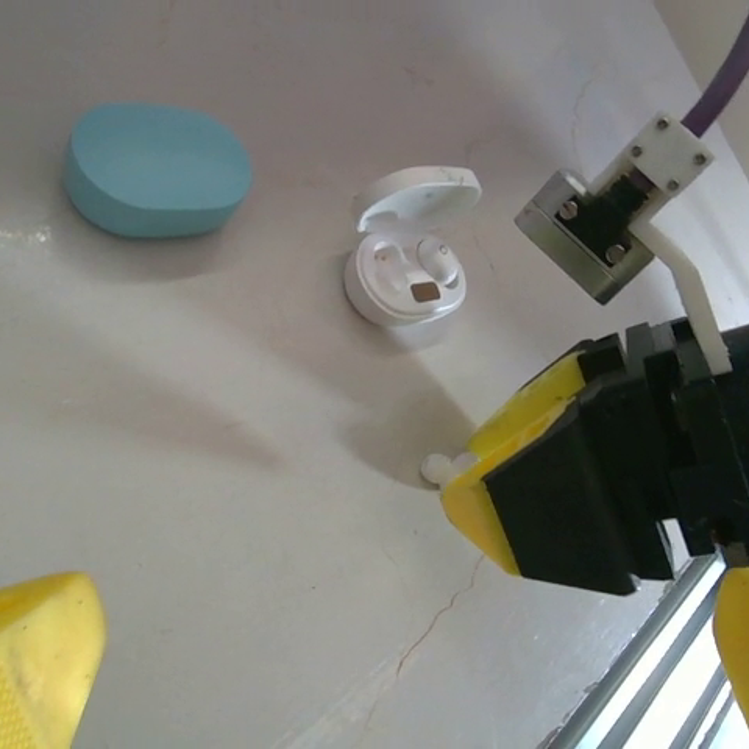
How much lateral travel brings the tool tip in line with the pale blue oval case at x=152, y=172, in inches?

3.2 inches left

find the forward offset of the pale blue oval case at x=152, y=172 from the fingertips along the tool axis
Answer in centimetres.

Around 13.4 centimetres

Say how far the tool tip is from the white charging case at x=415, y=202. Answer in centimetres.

Around 18.8 centimetres

